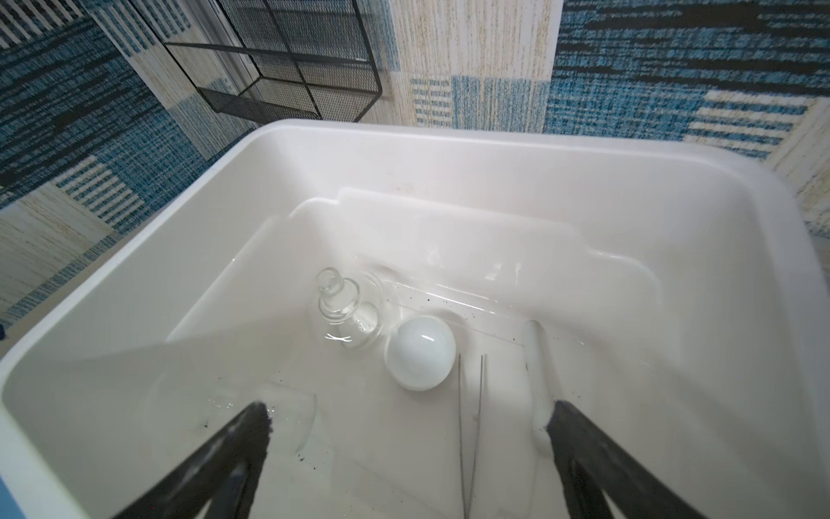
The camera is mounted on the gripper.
The white bin near (448, 148) reaches the white pestle near (536, 373) after moving, by the camera's directions, 3 inches right, 7 inches down and 1 inch forward.
the on-screen vertical direction for getting the small white bowl near (419, 353) to the white bin near (448, 148) is up
